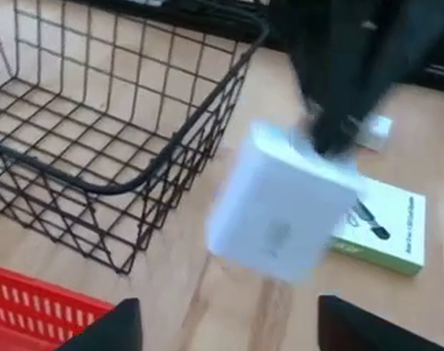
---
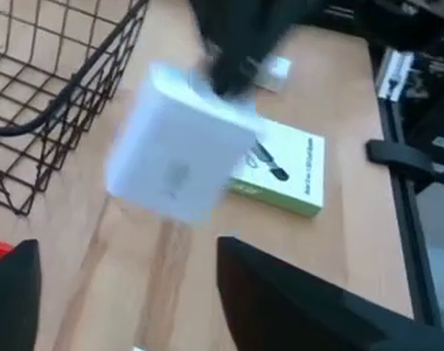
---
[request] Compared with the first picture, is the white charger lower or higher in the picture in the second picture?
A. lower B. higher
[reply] B
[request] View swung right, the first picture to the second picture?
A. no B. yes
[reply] B
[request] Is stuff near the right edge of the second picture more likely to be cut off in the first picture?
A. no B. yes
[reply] B
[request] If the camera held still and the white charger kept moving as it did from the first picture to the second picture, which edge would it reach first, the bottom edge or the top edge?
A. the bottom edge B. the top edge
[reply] B
